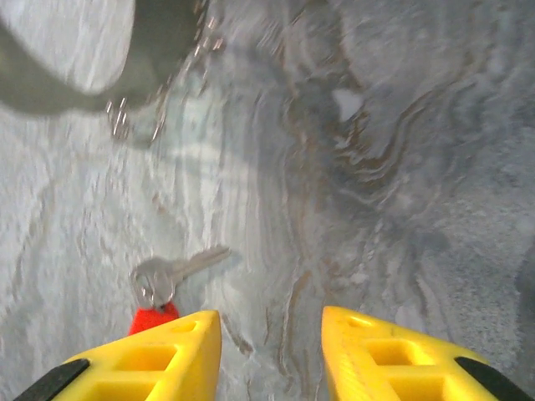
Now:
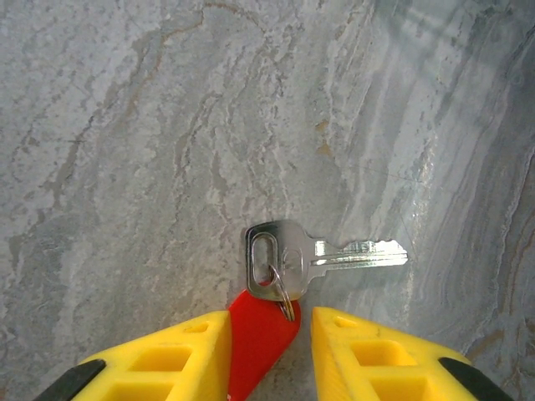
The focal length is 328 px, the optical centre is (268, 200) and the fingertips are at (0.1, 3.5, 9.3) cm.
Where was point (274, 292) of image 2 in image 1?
[156, 301]
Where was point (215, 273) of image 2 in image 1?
[120, 304]
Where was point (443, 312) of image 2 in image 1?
[268, 273]
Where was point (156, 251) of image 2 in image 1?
[83, 305]
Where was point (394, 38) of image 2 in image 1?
[181, 136]
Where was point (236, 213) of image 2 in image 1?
[122, 264]
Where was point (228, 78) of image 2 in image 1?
[95, 194]
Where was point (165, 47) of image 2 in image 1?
[55, 191]
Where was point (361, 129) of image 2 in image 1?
[178, 189]
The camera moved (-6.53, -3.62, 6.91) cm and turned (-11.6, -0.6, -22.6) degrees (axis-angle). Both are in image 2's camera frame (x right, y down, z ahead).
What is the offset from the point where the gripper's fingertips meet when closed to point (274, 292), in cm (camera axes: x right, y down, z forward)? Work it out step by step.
In image 1: (156, 301)
Lens distortion: small
With the camera's turn undone = (156, 301) rotated by (11.6, 0.6, 22.6) degrees = (146, 185)
Disparity in x = 146 - 274 = -128 px
Pixels from centre = 146 - 268 = -122 px
Depth = (focal length · move right - pixels from centre · move ahead) / disparity = (328 · (-6.53) - (-122) · 6.91) / (-128) = (-2141.84 - (-843.02)) / (-128) = -1298.82 / (-128) = 10.1 cm
Right of the camera = (x - centre x) · depth / focal length = (274 - 268) · 10.1 / 328 = 0.2 cm
Down from the camera = (y - centre y) · depth / focal length = (292 - 200) · 10.1 / 328 = 2.8 cm
Offset = (right, down, depth) - fingertips = (0.2, 2.8, 10.1) - (0.1, 3.5, 9.3) = (0.1, -0.7, 0.8) cm
Between the fingers? maybe
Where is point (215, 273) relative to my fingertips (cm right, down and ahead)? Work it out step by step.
In image 1: (120, 304)
Lens distortion: small
With the camera's turn undone = (120, 304) rotated by (11.6, 0.6, 22.6) degrees = (113, 174)
Disparity in x = 113 - 215 = -102 px
Pixels from centre = 113 - 268 = -155 px
Depth = (focal length · move right - pixels from centre · move ahead) / disparity = (328 · (-6.53) - (-155) · 6.91) / (-102) = (-2141.84 - (-1071.05)) / (-102) = -1070.79 / (-102) = 10.5 cm
Right of the camera = (x - centre x) · depth / focal length = (215 - 268) · 10.5 / 328 = -1.7 cm
Down from the camera = (y - centre y) · depth / focal length = (273 - 200) · 10.5 / 328 = 2.3 cm
Offset = (right, down, depth) - fingertips = (-1.7, 2.3, 10.5) - (0.1, 3.5, 9.3) = (-1.8, -1.2, 1.2) cm
Between the fingers? no
